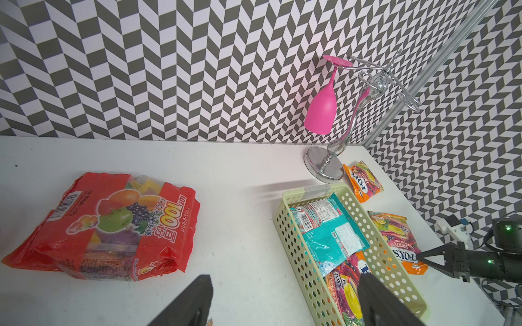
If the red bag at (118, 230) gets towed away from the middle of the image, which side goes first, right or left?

left

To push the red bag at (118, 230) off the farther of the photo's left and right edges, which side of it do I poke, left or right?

left

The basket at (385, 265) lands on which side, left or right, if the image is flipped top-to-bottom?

right

